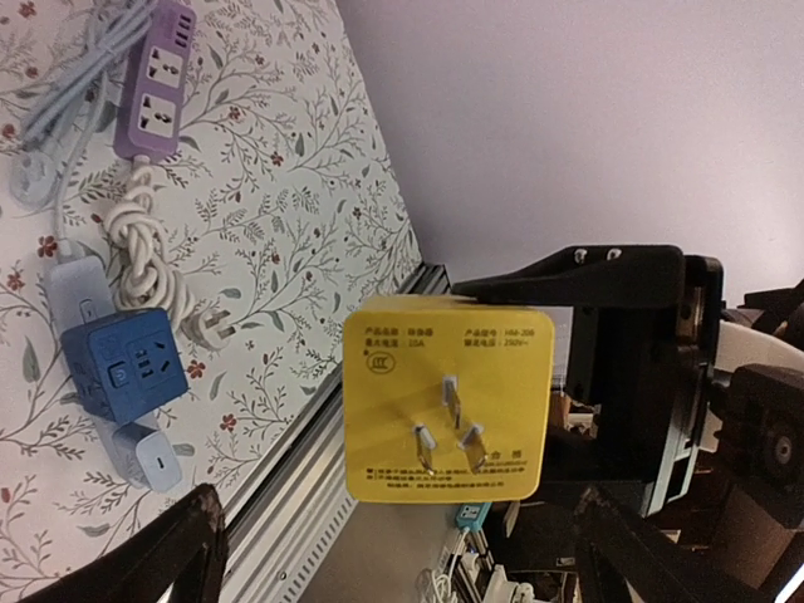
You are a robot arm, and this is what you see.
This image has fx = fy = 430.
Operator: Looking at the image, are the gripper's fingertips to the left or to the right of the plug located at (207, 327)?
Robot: right
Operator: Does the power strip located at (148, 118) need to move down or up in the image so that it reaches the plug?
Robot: down
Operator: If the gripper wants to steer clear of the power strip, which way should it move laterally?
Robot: right
